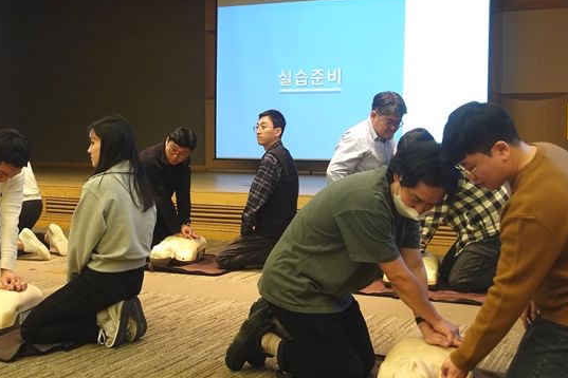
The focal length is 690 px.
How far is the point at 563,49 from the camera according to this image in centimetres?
698

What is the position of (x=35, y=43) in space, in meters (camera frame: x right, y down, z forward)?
(-3.69, -2.16, 10.04)

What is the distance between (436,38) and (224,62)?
247cm

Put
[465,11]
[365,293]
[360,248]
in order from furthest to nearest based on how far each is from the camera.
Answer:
[465,11], [365,293], [360,248]

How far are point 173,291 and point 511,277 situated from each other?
2.25 metres

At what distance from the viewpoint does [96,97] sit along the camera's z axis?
9621mm

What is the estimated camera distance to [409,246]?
217cm

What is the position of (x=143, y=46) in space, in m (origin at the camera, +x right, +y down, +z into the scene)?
(-1.92, -1.94, 9.25)

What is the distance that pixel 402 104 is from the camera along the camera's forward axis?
3850 mm

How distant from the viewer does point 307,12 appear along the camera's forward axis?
24.6ft

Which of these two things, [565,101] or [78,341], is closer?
[78,341]

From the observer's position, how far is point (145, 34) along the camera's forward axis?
30.3ft

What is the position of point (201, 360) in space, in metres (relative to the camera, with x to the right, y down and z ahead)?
(-0.30, 0.61, 2.47)

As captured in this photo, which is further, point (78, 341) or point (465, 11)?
point (465, 11)

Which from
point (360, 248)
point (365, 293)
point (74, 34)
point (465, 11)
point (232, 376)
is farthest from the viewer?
point (74, 34)

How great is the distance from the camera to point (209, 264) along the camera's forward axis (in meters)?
4.36

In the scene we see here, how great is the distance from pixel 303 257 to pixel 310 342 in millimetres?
265

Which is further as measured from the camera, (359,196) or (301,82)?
(301,82)

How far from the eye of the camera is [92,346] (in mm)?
2612

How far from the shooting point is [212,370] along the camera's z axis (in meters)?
2.37

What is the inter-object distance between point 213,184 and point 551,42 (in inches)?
147

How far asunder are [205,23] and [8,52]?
3.32 meters

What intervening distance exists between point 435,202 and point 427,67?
206 inches
